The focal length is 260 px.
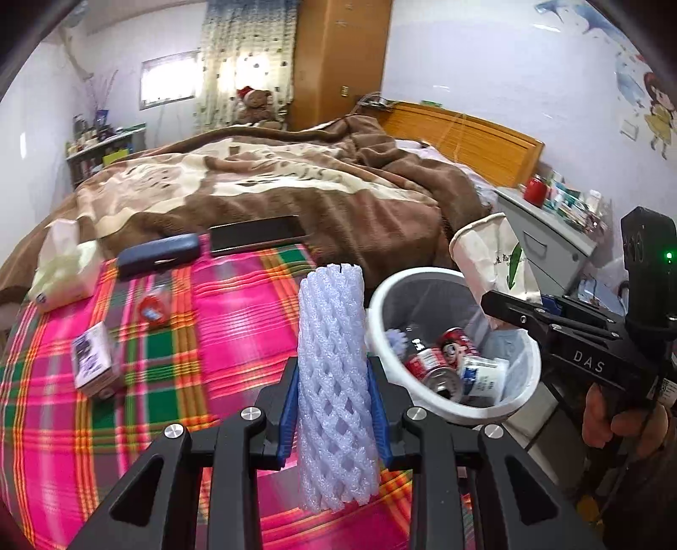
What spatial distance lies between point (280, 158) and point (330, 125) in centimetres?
66.9

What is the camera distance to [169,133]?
1.719m

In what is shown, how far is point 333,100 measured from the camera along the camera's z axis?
1.566m

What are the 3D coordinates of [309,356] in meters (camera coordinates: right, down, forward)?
(-0.011, 0.025, 0.106)

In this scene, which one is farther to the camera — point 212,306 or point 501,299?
point 212,306

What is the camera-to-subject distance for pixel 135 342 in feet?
0.746

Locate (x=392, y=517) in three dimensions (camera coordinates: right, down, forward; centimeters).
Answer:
(4.2, 16.6, 14.2)

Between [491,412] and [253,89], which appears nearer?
[491,412]

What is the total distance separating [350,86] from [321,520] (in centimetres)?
226.9

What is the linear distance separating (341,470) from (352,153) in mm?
1349

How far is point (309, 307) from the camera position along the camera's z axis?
0.120 metres

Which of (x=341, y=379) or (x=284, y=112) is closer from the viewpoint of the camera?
(x=341, y=379)

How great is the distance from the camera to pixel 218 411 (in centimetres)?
19.3

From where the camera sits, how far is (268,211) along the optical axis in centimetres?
57.1

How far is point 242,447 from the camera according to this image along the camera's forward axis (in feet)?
0.201

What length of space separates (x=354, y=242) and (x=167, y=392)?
1.808 ft

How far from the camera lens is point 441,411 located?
210 millimetres

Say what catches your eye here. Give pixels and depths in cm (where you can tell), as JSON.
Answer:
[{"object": "dark flat tablet", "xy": [258, 235], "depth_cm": 39.0}, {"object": "white foam net sleeve", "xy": [332, 372]}, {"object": "small white container", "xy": [482, 374], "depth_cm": 28.2}]
